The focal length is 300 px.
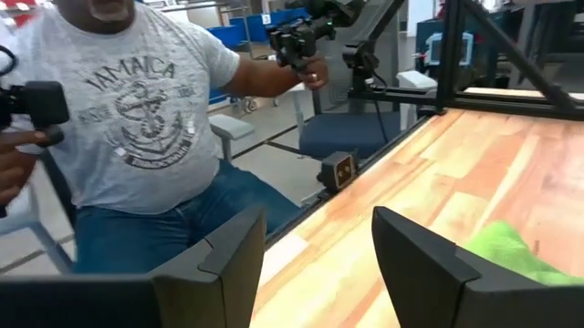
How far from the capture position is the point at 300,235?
388 mm

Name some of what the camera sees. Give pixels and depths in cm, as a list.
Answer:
- green towel (520, 251): 27.3 cm
- person (146, 119): 67.8 cm

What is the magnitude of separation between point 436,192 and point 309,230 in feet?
0.635

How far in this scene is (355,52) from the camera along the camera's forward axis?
80.1 cm

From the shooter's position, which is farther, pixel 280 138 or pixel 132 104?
pixel 280 138

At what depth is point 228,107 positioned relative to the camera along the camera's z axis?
343.8 centimetres

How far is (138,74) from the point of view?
0.653 m

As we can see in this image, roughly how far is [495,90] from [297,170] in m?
1.508

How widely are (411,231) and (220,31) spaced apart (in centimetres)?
357.3

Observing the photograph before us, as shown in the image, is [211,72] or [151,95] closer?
[151,95]

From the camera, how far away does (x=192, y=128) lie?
2.507ft

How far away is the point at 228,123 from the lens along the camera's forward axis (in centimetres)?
105.8

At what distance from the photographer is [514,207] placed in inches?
14.77

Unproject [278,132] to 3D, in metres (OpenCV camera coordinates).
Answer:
(-0.133, -0.320, 2.879)

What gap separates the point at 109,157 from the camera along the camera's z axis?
0.669 meters

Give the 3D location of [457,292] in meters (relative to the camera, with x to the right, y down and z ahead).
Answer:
(0.034, 0.026, 0.060)

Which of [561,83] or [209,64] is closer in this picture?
[209,64]

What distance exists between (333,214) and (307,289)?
0.129 meters
